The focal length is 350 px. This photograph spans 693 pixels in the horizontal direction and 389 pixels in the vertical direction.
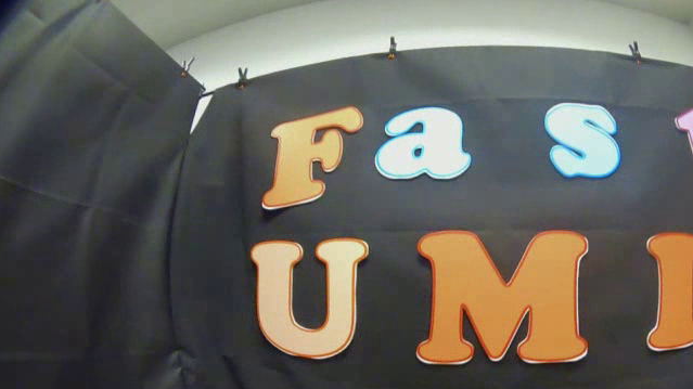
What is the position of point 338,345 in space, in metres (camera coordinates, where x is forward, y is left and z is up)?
(0.632, 0.028, -0.339)

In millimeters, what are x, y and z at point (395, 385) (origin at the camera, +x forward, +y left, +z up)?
(562, -77, -415)

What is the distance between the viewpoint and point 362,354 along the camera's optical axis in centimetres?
61.0

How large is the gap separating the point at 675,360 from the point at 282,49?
2.507m

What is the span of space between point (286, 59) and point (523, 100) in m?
1.643

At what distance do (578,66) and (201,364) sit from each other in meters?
1.344

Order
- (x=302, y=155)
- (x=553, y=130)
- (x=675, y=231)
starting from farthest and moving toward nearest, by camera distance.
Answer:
(x=302, y=155) → (x=553, y=130) → (x=675, y=231)

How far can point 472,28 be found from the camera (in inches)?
68.29

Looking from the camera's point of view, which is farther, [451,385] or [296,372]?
[296,372]

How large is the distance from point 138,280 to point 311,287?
1.435ft

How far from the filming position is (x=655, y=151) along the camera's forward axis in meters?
0.553

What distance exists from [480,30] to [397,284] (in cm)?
181.4

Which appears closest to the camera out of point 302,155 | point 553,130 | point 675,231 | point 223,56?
point 675,231

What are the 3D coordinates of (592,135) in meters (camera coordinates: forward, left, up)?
(0.634, -0.545, 0.183)

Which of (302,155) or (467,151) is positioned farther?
(302,155)

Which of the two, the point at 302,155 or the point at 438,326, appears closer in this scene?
the point at 438,326

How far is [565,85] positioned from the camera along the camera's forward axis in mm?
739

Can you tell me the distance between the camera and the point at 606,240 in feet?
1.692

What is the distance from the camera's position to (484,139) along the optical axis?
28.79 inches

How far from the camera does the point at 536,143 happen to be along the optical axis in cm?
67.7

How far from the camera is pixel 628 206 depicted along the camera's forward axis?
1.724ft

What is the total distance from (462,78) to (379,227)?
52.7cm

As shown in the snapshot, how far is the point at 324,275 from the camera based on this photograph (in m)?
0.709
